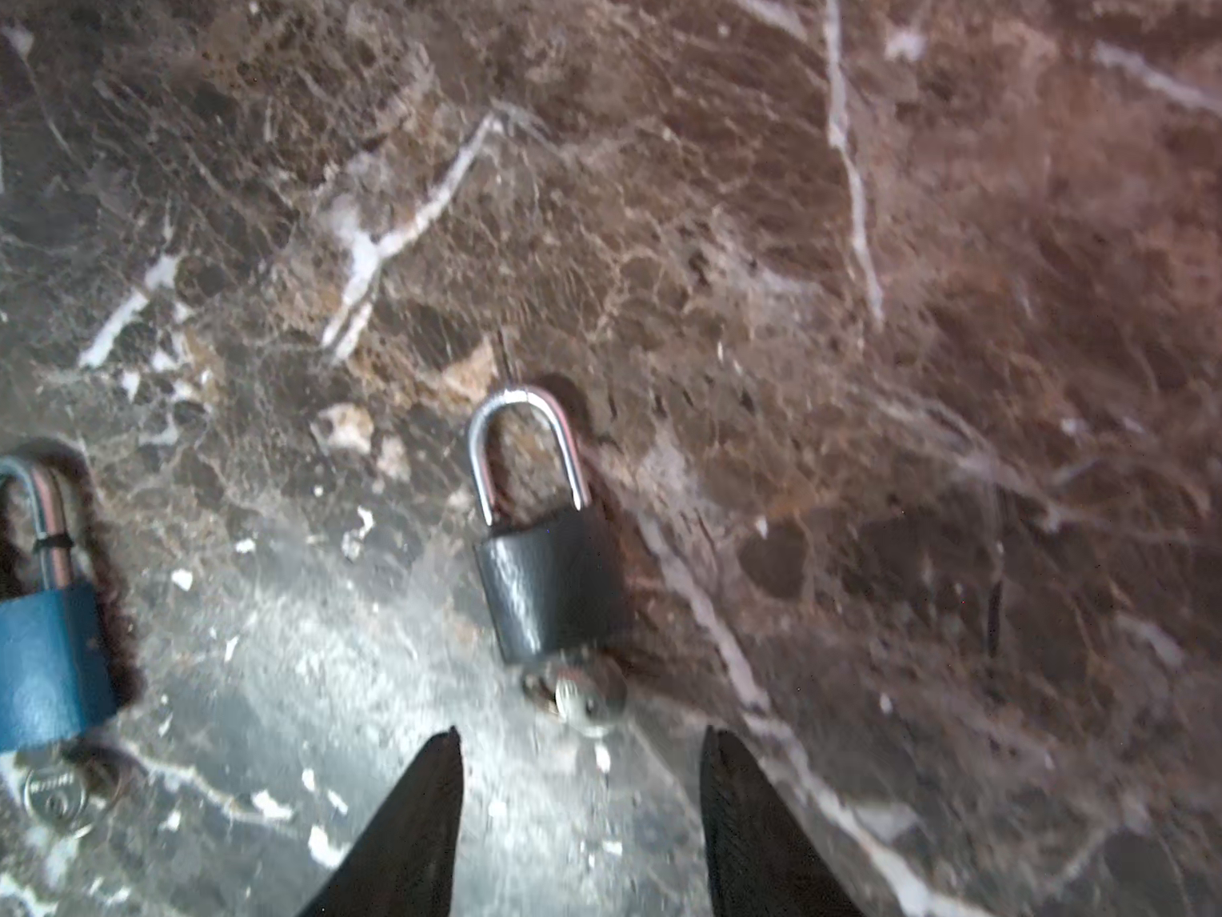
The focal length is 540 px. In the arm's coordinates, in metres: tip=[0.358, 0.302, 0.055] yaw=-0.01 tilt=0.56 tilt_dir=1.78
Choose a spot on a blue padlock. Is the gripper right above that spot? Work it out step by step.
Blue padlock: pixel (25, 662)
Going straight down, the gripper lands at: (589, 692)
Gap right in the image ~ -0.140 m
Gap up in the image ~ 0.005 m
Image right, in the arm's axes = (cos(yaw), sin(yaw)) = (cos(-0.01), sin(-0.01)) = (1.000, -0.010)
Image up, in the arm's axes = (-sin(yaw), cos(yaw)) = (0.010, 1.000)
Move = gap right * image right + gap up * image up = -0.140 * (1.000, -0.010) + 0.005 * (0.010, 1.000) = (-0.140, 0.006) m
Target = tip + move = (0.358, 0.302) + (-0.140, 0.006) = (0.218, 0.308) m
Distance to move = sqrt((-0.140)**2 + 0.006**2) = 0.140 m
Lined up (within 0.02 m)? 0.140 >= 0.02, so no
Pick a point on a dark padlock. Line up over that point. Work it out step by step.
Dark padlock: pixel (553, 582)
Going straight down, the gripper lands at: (589, 692)
Gap right in the image ~ -0.006 m
Gap up in the image ~ 0.025 m
Image right, in the arm's axes = (cos(yaw), sin(yaw)) = (cos(-0.01), sin(-0.01)) = (1.000, -0.010)
Image up, in the arm's axes = (-sin(yaw), cos(yaw)) = (0.010, 1.000)
Move = gap right * image right + gap up * image up = -0.006 * (1.000, -0.010) + 0.025 * (0.010, 1.000) = (-0.006, 0.025) m
Target = tip + move = (0.358, 0.302) + (-0.006, 0.025) = (0.352, 0.327) m
Distance to move = sqrt((-0.006)**2 + 0.025**2) = 0.026 m
Lined up before moving (within 0.02 m)? 0.026 >= 0.02, so no
